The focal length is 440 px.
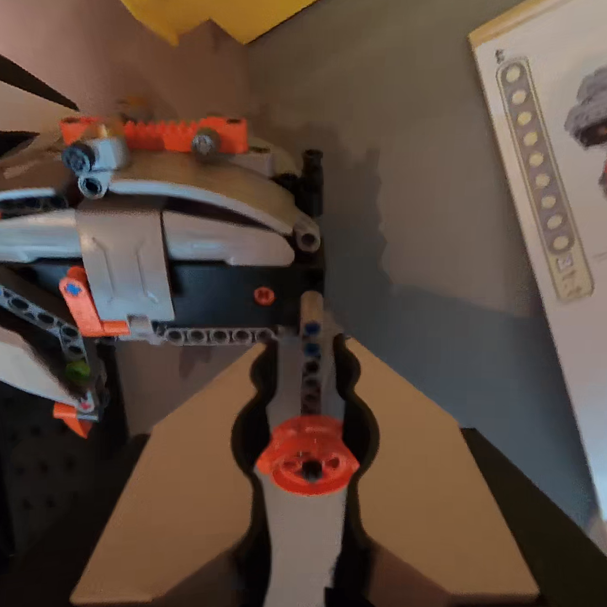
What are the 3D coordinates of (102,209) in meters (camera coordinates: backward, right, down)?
(-0.134, -0.057, -0.024)

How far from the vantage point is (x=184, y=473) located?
8.1cm

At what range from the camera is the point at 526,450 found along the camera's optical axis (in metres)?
0.156

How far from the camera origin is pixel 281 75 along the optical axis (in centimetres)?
22.3

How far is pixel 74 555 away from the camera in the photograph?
0.210 feet

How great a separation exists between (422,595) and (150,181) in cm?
11.9

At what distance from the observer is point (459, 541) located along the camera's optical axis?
6.5 centimetres

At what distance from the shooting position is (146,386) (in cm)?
24.7

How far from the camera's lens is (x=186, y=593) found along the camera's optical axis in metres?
0.058

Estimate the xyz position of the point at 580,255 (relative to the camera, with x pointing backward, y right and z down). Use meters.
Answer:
(-0.148, 0.091, -0.014)

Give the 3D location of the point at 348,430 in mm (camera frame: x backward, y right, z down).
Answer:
(-106, 11, 33)

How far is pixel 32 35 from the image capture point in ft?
1.024

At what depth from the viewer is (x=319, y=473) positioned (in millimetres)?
141
